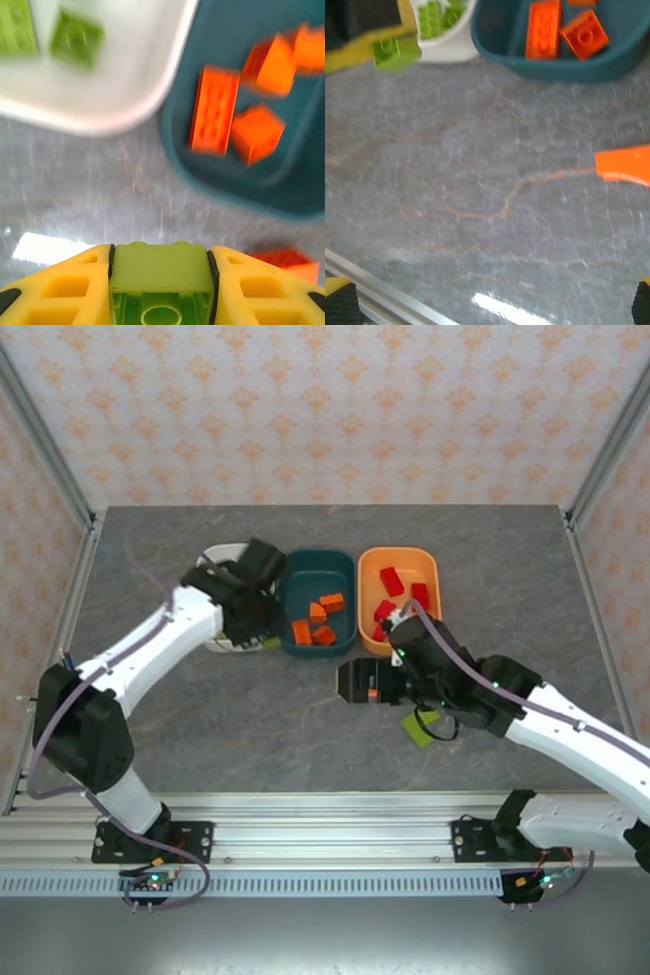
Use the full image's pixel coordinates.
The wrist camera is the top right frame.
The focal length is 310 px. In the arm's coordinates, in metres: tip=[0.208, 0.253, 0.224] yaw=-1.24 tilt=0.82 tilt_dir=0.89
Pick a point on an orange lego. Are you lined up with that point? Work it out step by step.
Orange lego: pixel (643, 167)
Spot straight below the gripper: (612, 258)
Gap right in the image ≈ 0.034 m
Gap up in the image ≈ 0.070 m
Image right, in the arm's axes = (cos(yaw), sin(yaw)) = (cos(-1.24), sin(-1.24)) = (0.325, -0.946)
Image up, in the arm's axes = (-sin(yaw), cos(yaw)) = (0.946, 0.325)
Move = gap right × image right + gap up × image up = 0.034 × (0.325, -0.946) + 0.070 × (0.946, 0.325) = (0.077, -0.009) m
Goal = tip + move = (0.208, 0.253) + (0.077, -0.009) = (0.285, 0.244) m
Length of the move = √(0.077² + (-0.009)²) = 0.078 m
Lined up (within 0.02 m)? 0.078 ≥ 0.02, so no
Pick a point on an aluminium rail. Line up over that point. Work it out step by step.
Aluminium rail: pixel (384, 295)
Spot straight below the gripper: (612, 258)
Gap right in the image ≈ -0.272 m
Gap up in the image ≈ -0.049 m
Image right, in the arm's axes = (cos(yaw), sin(yaw)) = (cos(-1.24), sin(-1.24)) = (0.325, -0.946)
Image up, in the arm's axes = (-sin(yaw), cos(yaw)) = (0.946, 0.325)
Move = gap right × image right + gap up × image up = -0.272 × (0.325, -0.946) + (-0.049) × (0.946, 0.325) = (-0.135, 0.241) m
Goal = tip + move = (0.208, 0.253) + (-0.135, 0.241) = (0.073, 0.494) m
Length of the move = √((-0.135)² + 0.241²) = 0.276 m
Already lined up (within 0.02 m)? 0.276 ≥ 0.02, so no
